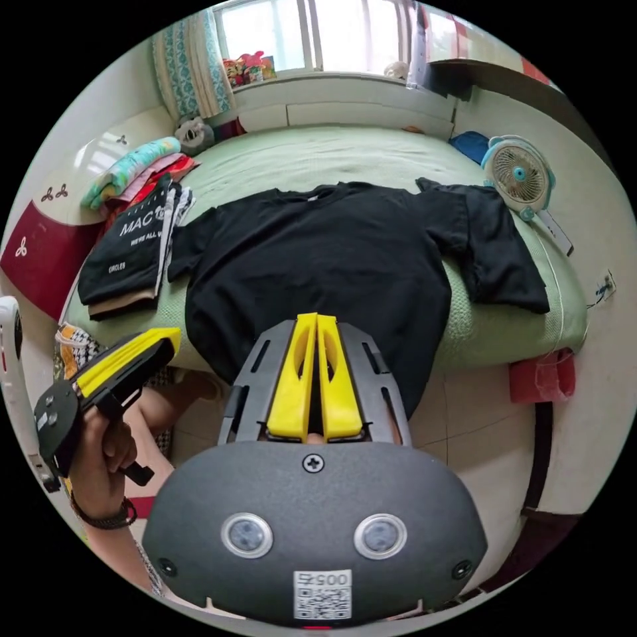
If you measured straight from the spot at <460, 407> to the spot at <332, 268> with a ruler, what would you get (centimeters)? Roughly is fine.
93 centimeters
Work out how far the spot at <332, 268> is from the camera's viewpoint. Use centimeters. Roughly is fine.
33 centimeters
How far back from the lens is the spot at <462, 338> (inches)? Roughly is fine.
11 inches
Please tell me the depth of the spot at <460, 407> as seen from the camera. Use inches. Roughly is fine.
28 inches
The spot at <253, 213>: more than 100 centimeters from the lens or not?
no
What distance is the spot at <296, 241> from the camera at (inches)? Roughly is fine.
15 inches
